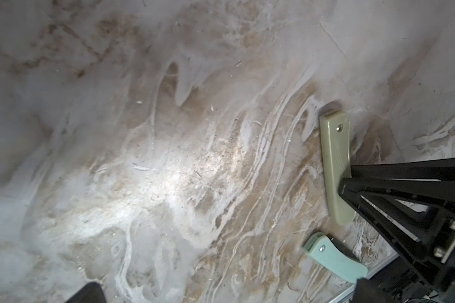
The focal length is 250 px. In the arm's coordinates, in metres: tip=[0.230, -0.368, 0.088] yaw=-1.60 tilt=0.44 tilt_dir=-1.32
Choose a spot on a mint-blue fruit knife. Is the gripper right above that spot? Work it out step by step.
Mint-blue fruit knife: pixel (334, 256)
Where the gripper would land: (180, 198)
Offset right in the image ≈ 0.131 m
Offset up in the image ≈ -0.082 m
Image right, in the arm's axes = (cos(yaw), sin(yaw)) = (cos(-1.60), sin(-1.60)) = (-0.029, -1.000)
Image up, in the arm's axes = (-sin(yaw), cos(yaw)) = (1.000, -0.029)
Move = offset right × image right + offset up × image up = 0.131 × (-0.029, -1.000) + (-0.082) × (1.000, -0.029) = (-0.086, -0.129) m
New position = tip + move = (0.230, -0.368) + (-0.086, -0.129) = (0.144, -0.497) m
Length of the move = √((-0.086)² + (-0.129)²) = 0.155 m
Lined up (within 0.02 m)? 0.155 ≥ 0.02, so no
